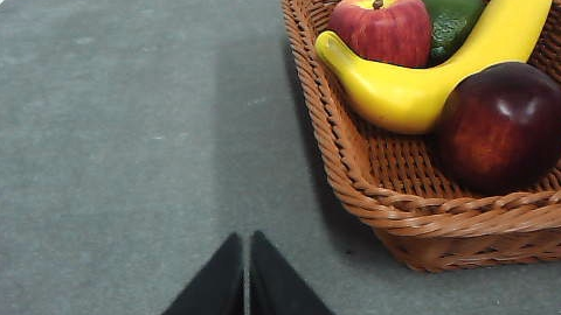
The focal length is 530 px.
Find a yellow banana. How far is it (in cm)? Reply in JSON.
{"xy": [400, 99], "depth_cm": 30.4}
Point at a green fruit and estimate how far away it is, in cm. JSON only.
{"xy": [455, 6], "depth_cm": 38.5}
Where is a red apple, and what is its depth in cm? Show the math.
Position in the image: (382, 21)
Edges: (332, 12), (430, 32)
Span in pixels = √((430 - 332)² + (32 - 12)²) = 100 px
Physical span ≈ 6.6 cm
Depth = focal length · physical span / span in pixels = 530 · 6.6 / 100 = 35.0 cm
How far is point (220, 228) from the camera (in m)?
0.296
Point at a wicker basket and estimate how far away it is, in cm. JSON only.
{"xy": [437, 225], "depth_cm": 20.5}
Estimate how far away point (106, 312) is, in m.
0.254
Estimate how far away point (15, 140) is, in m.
0.387
